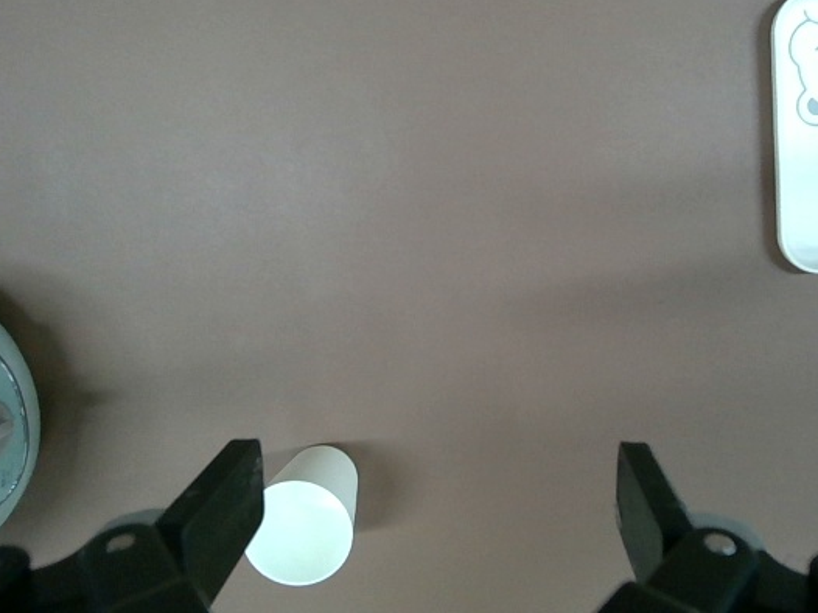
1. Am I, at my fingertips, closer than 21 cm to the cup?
No
